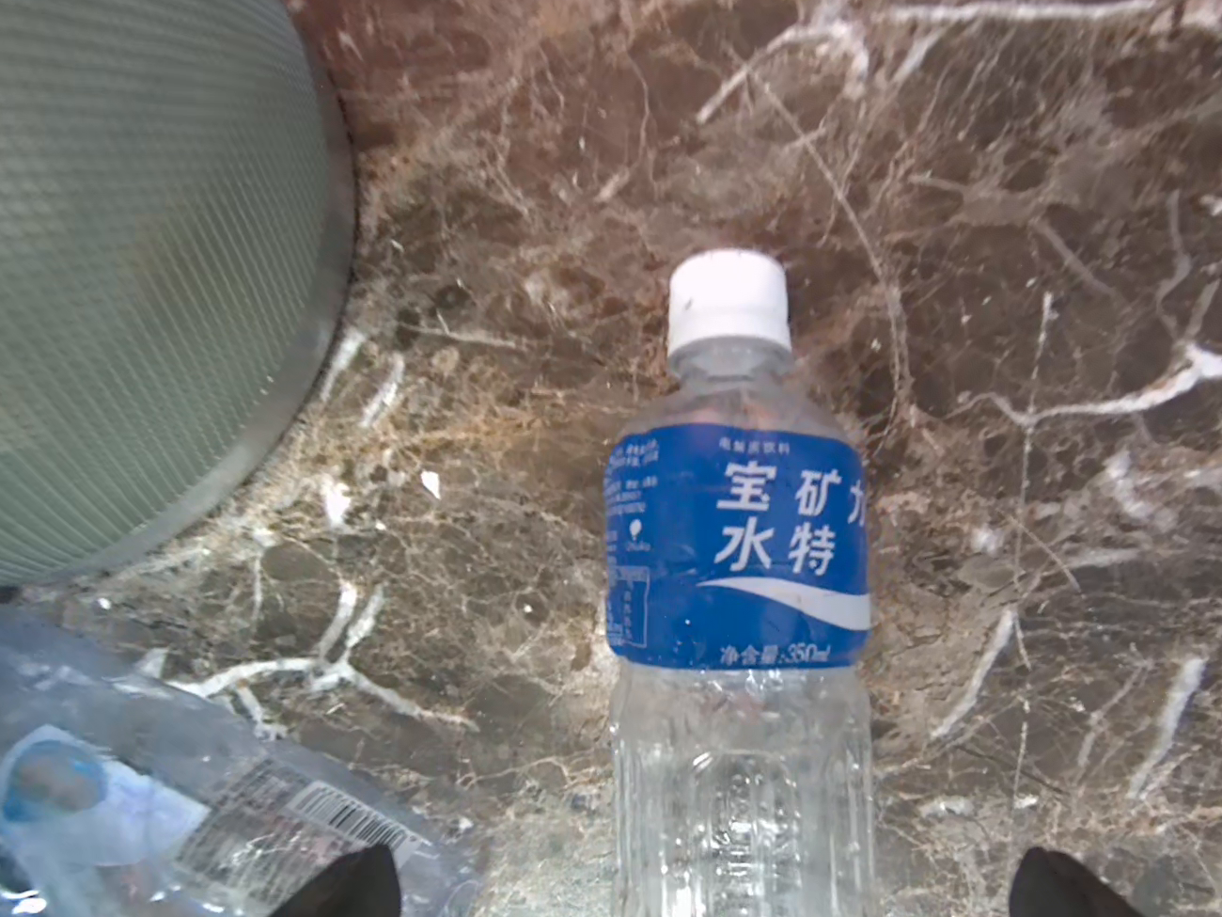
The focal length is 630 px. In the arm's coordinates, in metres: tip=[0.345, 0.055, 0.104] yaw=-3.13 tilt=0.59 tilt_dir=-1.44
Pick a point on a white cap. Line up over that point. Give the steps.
White cap: pixel (728, 285)
Where the gripper would land: (704, 813)
Gap right in the picture ≈ 0.005 m
Gap up in the picture ≈ 0.109 m
Picture right, in the arm's axes = (cos(yaw), sin(yaw)) = (cos(-3.13), sin(-3.13)) = (-1.000, -0.012)
Picture up, in the arm's axes = (-sin(yaw), cos(yaw)) = (0.012, -1.000)
Move = gap right * picture right + gap up * picture up = 0.005 * (-1.000, -0.012) + 0.109 * (0.012, -1.000) = (-0.004, -0.109) m
Target = tip + move = (0.345, 0.055) + (-0.004, -0.109) = (0.341, -0.054) m
Length of the move = sqrt((-0.004)^2 + (-0.109)^2) = 0.109 m
Lined up before moving (within 0.02 m)? 0.109 >= 0.02, so no
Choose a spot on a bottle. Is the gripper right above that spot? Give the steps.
Bottle: pixel (735, 469)
Where the gripper would land: (704, 813)
Gap right in the picture ≈ 0.007 m
Gap up in the picture ≈ 0.065 m
Picture right, in the arm's axes = (cos(yaw), sin(yaw)) = (cos(-3.13), sin(-3.13)) = (-1.000, -0.012)
Picture up, in the arm's axes = (-sin(yaw), cos(yaw)) = (0.012, -1.000)
Move = gap right * picture right + gap up * picture up = 0.007 * (-1.000, -0.012) + 0.065 * (0.012, -1.000) = (-0.006, -0.065) m
Target = tip + move = (0.345, 0.055) + (-0.006, -0.065) = (0.339, -0.010) m
Length of the move = sqrt((-0.006)^2 + (-0.065)^2) = 0.065 m
Lined up (within 0.02 m)? 0.065 >= 0.02, so no
